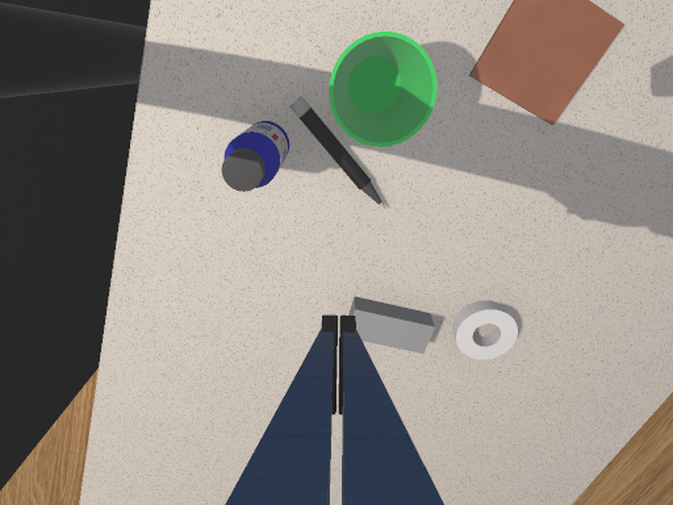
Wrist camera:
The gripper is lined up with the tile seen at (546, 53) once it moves 18.1 centimetres to the right and 7.4 centimetres up.
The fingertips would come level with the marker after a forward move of 27.9 centimetres.
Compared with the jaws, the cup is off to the right.
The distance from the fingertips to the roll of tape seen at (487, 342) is 39.4 centimetres.
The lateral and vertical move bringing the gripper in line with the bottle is 6.3 centimetres to the left and 1.0 centimetres up.
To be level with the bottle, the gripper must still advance 18.3 centimetres.
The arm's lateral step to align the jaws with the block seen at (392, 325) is 5.7 centimetres to the right.
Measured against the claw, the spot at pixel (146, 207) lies left.
